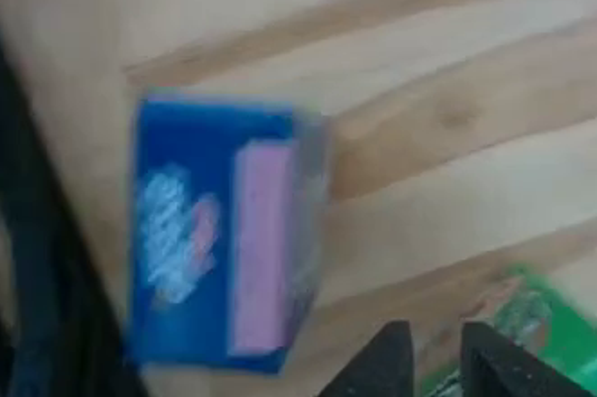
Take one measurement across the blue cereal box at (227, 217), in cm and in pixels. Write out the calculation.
Physical span ~ 7.0 cm
Opposite edges: (216, 367), (236, 102)
Apparent span = sqrt((236 - 216)**2 + (367 - 102)**2) = 266 px
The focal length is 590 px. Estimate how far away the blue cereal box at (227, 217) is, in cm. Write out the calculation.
Depth = focal length * physical span / apparent span = 590 * 7.0 / 266 = 15.5 cm
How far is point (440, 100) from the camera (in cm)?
26.6
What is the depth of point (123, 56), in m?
0.26
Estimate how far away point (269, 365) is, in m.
0.16
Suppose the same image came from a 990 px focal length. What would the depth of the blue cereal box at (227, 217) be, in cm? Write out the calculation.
Depth = focal length * physical span / apparent span = 990 * 7.0 / 266 = 26.1 cm
